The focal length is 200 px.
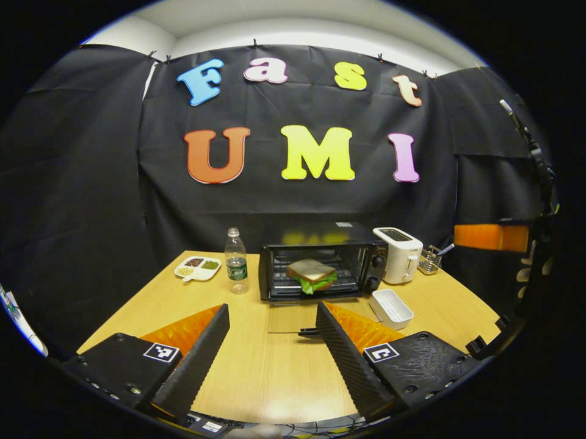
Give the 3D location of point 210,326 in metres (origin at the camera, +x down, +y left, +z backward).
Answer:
(0.076, 0.049, -0.096)

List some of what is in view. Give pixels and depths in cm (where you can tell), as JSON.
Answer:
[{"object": "white tray", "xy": [390, 308], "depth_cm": 42.1}, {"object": "electric oven", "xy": [322, 261]}, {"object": "toaster", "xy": [397, 253], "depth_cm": 52.6}, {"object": "table", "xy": [175, 299], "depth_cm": 44.5}, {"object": "water bottle", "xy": [236, 269]}]

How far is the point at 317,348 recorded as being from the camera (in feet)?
1.06

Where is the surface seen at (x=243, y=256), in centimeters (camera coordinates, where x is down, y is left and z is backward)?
(11.3, 13.3, -50.5)

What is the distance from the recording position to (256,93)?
71.5 cm

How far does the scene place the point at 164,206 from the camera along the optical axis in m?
0.79

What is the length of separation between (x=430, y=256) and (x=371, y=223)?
35.6 centimetres

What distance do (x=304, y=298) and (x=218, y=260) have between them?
0.39m

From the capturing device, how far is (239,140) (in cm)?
77.1

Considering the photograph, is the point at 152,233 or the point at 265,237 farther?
the point at 152,233

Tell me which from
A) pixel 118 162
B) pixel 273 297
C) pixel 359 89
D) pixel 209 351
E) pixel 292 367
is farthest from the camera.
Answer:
pixel 359 89

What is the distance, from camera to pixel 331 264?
0.61 metres

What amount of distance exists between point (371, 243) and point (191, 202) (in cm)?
75.8

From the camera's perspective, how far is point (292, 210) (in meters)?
0.86

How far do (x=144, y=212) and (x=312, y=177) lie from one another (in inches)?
32.07

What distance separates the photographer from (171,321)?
35.1 centimetres

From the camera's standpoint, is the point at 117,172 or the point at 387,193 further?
the point at 387,193

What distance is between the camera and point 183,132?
2.374 ft
